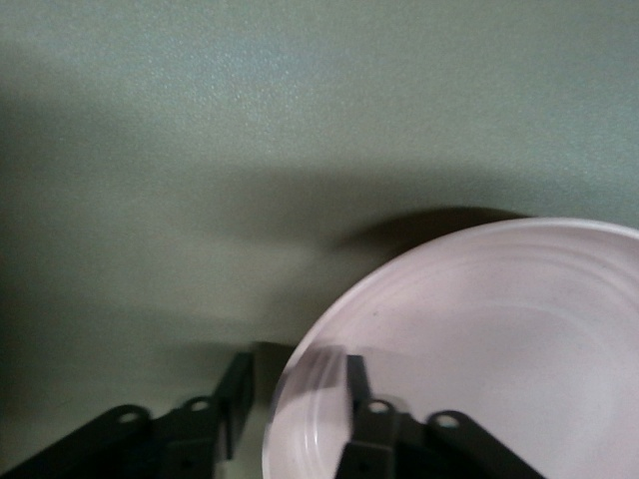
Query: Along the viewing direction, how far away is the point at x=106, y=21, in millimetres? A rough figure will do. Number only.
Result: 135
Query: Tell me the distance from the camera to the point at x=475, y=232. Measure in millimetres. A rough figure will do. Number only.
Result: 135
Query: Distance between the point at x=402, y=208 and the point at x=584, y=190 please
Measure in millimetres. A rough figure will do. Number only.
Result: 71
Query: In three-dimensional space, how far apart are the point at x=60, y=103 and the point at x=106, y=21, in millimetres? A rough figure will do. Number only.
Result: 34
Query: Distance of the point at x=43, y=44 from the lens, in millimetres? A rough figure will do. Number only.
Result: 137
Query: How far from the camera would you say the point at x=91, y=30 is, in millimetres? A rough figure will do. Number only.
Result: 136
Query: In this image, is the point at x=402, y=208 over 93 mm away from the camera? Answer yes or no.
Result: yes
